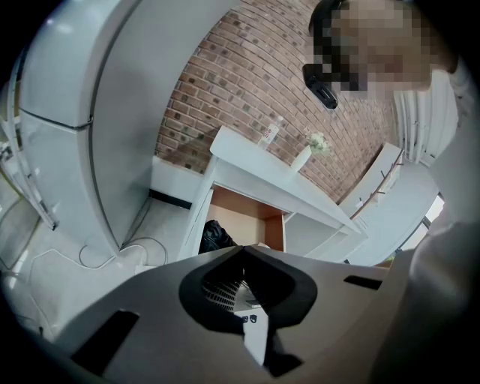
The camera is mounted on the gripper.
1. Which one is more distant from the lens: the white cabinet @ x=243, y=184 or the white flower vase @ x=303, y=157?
The white flower vase, by depth.
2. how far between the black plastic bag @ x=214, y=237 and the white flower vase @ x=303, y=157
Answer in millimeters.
Looks like 729 millimeters.
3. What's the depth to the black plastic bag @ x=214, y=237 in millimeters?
The camera is 259 millimeters from the black plastic bag @ x=214, y=237.
